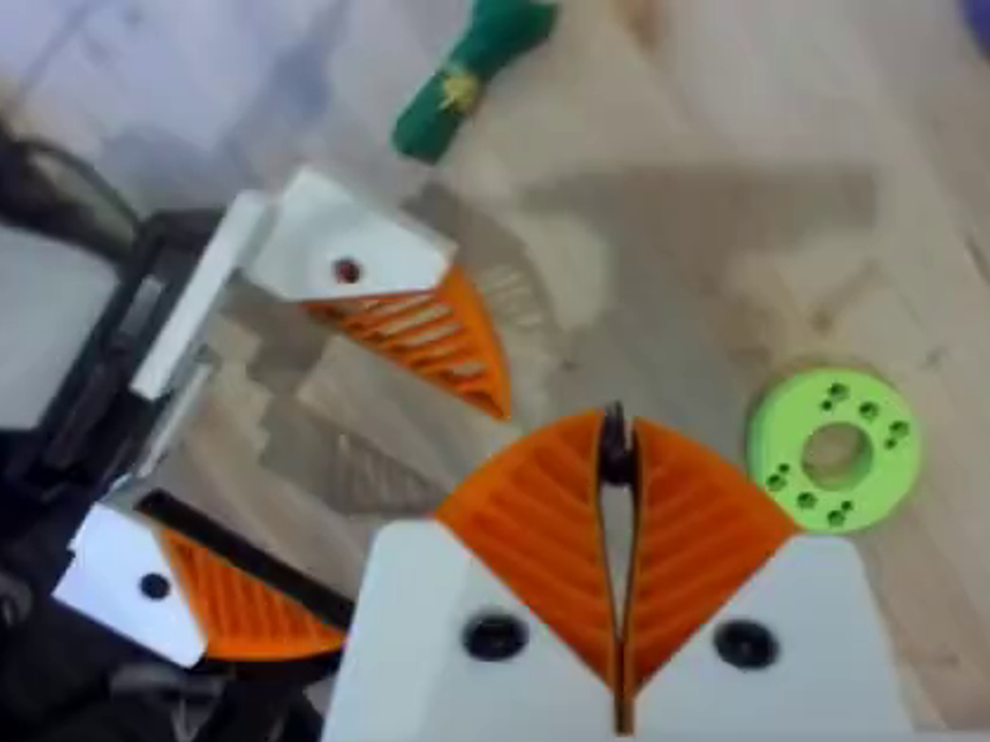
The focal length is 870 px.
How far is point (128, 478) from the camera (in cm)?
29.7
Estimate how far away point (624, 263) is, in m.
0.45
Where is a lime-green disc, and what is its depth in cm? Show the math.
Position in the image: (825, 398)
Endpoints: (775, 386), (895, 507)
Size in pixels = √((895 − 775)² + (507 − 386)²) = 170 px
Physical size ≈ 9.3 cm
Depth = focal length × physical size / size in pixels = 870 × 9.3 / 170 = 47.6 cm
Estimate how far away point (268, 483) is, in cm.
47.6
